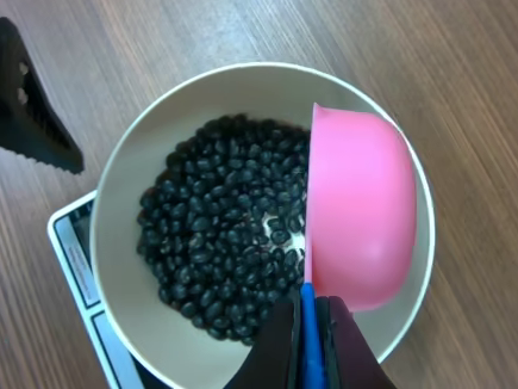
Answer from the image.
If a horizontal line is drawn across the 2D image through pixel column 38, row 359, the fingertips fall above it.
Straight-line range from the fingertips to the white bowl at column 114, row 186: 5.8 inches.
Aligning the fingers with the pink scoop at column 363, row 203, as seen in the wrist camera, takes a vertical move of 0.5 inches up.
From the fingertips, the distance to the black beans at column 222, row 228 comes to 5.9 inches.
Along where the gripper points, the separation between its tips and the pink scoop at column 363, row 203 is 1.4 inches.
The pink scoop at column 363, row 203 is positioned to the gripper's right.
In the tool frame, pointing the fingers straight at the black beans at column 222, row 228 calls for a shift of 2.2 inches left and 2.2 inches down.
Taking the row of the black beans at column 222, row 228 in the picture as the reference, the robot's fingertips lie below it.
